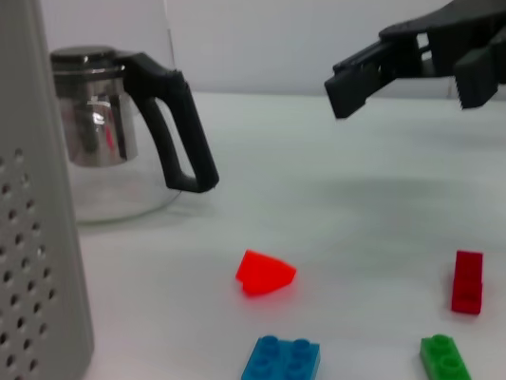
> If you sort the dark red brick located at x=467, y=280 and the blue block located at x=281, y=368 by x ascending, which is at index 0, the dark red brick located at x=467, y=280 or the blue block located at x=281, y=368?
the blue block
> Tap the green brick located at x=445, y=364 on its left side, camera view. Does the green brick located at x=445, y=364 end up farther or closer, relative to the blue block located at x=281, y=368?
farther
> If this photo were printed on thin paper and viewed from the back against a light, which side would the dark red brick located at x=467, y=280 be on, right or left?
left
